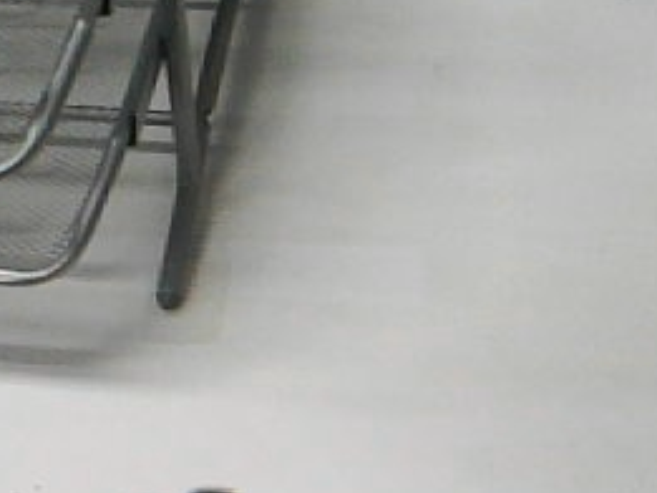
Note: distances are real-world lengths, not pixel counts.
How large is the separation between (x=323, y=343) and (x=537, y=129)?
0.142m

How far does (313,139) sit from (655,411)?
18.4cm

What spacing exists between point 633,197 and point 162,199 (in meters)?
0.190

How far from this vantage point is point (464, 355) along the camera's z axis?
1.529ft

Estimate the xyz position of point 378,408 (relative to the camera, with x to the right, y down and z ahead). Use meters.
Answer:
(0.018, 0.059, 0.452)

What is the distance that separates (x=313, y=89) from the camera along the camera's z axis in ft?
1.855

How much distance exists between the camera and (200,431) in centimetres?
44.8

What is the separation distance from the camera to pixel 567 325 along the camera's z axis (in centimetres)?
47.4

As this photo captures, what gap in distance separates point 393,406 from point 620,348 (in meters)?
0.084

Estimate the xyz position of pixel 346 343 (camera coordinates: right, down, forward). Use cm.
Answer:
(0.6, 3.7, 47.2)

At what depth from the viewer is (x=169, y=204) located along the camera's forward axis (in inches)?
20.55

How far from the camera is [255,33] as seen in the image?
59.2cm

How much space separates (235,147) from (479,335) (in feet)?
0.466

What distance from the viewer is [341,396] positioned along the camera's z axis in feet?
1.496

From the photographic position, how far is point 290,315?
481 millimetres

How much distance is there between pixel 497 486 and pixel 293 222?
14.2 centimetres

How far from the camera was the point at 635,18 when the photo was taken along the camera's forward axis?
58.5cm

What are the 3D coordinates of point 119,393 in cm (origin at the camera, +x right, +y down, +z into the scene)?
(-7.8, 5.5, 46.0)
